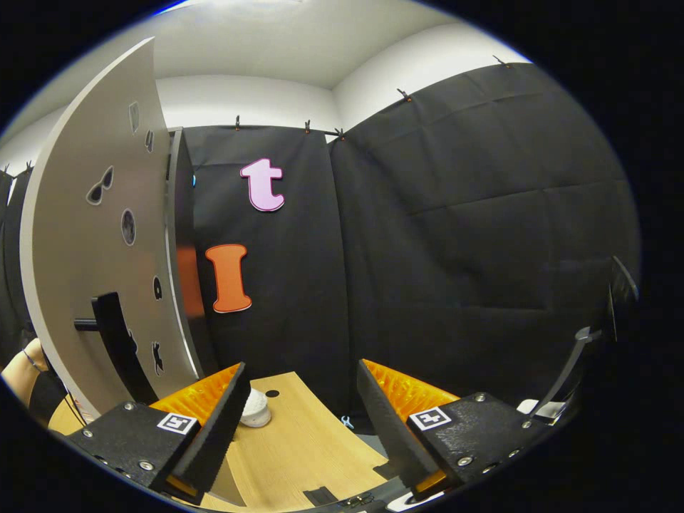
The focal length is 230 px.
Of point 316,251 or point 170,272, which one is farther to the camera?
point 316,251

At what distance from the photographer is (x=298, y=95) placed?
1.59m

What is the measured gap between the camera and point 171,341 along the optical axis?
0.29 m

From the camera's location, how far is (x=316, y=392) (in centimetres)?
102.1

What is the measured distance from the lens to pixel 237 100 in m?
1.27

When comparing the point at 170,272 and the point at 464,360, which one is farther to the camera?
the point at 464,360

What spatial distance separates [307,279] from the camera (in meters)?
1.03

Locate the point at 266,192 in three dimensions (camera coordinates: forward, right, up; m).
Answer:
(0.955, -0.330, 0.331)

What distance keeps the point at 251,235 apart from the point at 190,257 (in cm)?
41.0

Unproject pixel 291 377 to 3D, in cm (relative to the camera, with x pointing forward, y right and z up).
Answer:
(88.7, -20.7, -62.9)

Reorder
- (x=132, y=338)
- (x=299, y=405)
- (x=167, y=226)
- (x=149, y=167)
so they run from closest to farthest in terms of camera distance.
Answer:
(x=132, y=338), (x=149, y=167), (x=167, y=226), (x=299, y=405)

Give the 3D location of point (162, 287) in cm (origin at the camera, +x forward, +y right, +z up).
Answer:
(30.7, -31.1, -6.2)

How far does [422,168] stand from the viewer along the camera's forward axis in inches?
30.84

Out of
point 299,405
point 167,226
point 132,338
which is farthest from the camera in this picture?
point 299,405

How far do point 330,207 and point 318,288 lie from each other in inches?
17.57

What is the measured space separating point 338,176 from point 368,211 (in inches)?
12.14

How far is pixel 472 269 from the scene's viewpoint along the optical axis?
67.1 centimetres

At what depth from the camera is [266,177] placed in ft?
3.14

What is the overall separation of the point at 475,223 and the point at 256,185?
2.945 ft

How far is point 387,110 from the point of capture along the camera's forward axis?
873 mm

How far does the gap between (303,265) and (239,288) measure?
0.31 metres

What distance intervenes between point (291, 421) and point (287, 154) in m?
1.31

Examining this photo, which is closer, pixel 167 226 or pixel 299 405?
pixel 167 226
